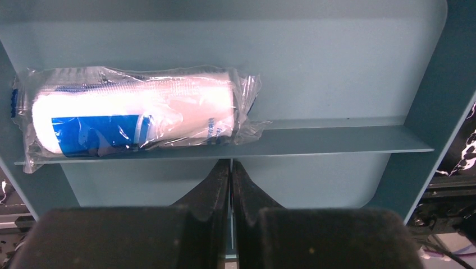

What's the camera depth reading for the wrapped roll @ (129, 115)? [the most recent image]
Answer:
It's about 9.8 centimetres away.
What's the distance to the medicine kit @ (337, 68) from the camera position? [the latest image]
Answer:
That's 11.8 centimetres.
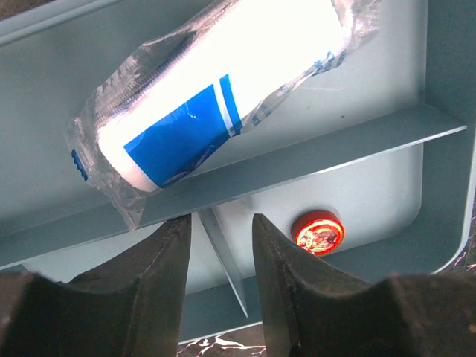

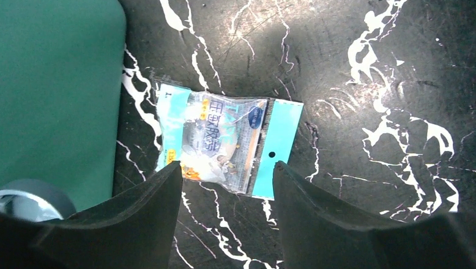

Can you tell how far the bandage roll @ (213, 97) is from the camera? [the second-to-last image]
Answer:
I'd estimate 9.6 centimetres.
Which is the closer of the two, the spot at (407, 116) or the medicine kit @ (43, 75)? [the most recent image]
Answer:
The medicine kit @ (43, 75) is in front.
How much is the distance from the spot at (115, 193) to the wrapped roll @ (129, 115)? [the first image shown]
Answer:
~8.2 centimetres
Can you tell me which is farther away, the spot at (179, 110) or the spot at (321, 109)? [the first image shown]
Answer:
The more distant is the spot at (321, 109).
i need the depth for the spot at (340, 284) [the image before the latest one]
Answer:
It's about 7.0 centimetres away.
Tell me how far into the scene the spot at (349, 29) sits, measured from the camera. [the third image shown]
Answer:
Looks like 16.2 centimetres.
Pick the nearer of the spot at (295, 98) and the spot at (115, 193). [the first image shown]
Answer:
The spot at (295, 98), I think.
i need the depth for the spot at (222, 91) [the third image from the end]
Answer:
Roughly 10.1 centimetres.
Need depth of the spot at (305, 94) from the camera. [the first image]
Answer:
About 12.5 centimetres.
